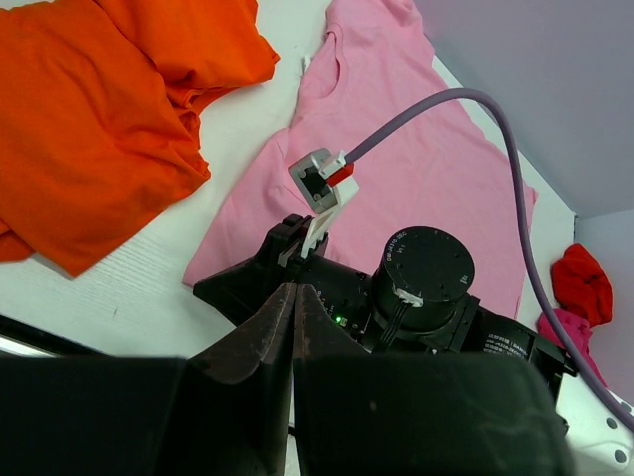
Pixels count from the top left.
The scene depth at the point at <140, 421> is 30 mm.
Of the point at <242, 295> and the point at <275, 439>, the lower depth value goes to the point at <275, 439>.
The estimated depth of the point at <88, 290> from the camera is 342 mm.
The camera is separated from the point at <258, 271> by 313 mm.
The point at <216, 141> has a depth from the camera of 444 mm.
The camera sees the point at <574, 273> at a depth of 847 mm.
